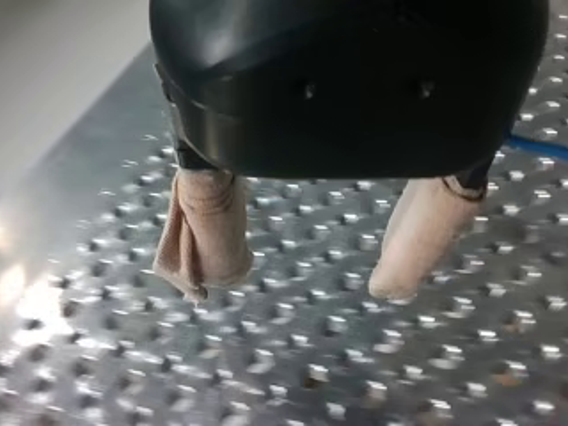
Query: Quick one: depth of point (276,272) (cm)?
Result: ~21.2 centimeters.
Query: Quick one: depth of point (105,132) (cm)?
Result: ~28.7 centimeters.
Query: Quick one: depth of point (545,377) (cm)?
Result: ~17.0 centimeters.
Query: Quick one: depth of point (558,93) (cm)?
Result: ~26.1 centimeters.
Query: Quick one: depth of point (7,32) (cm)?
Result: ~38.1 centimeters.
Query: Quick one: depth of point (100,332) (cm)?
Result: ~20.3 centimeters.
